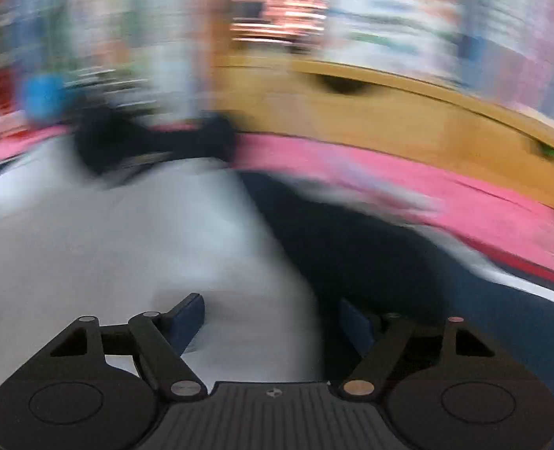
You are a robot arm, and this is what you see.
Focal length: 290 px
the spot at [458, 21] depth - 18.0 cm
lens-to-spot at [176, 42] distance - 26.1 cm
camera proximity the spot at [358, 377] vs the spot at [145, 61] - the spot at [358, 377]
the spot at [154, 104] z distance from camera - 32.6 cm
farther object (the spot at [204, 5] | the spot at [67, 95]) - the spot at [67, 95]
